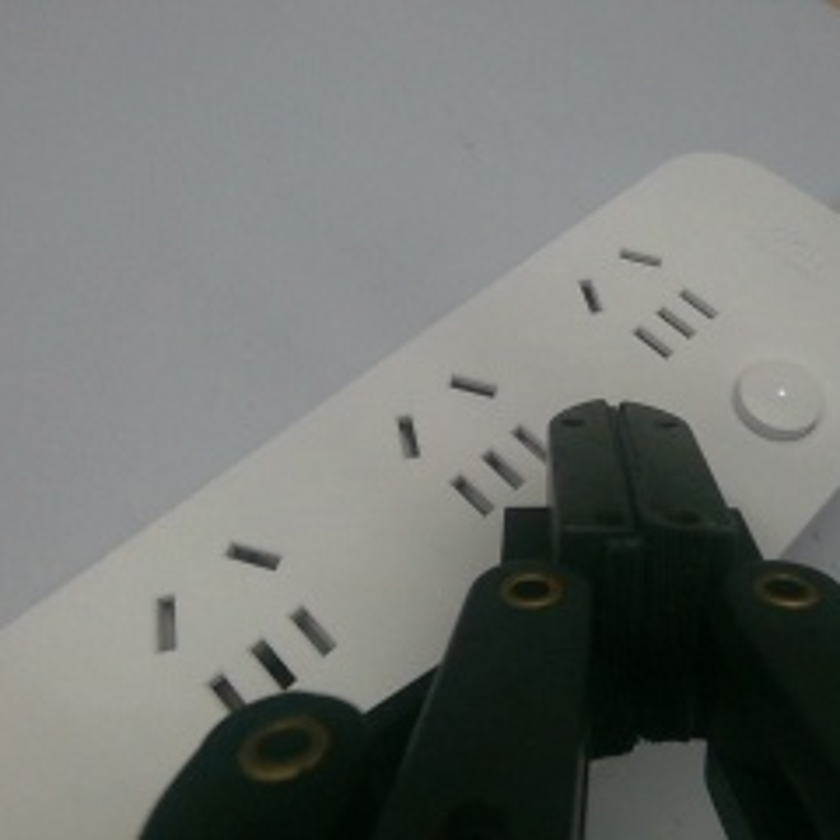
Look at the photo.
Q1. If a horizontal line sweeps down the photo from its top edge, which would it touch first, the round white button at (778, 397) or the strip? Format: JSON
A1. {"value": "the round white button"}

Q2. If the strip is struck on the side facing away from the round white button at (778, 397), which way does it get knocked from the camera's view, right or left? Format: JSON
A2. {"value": "right"}

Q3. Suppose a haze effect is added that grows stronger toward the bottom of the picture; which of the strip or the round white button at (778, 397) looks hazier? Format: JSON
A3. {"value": "the strip"}

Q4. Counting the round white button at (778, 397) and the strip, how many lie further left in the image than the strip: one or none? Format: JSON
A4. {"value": "none"}

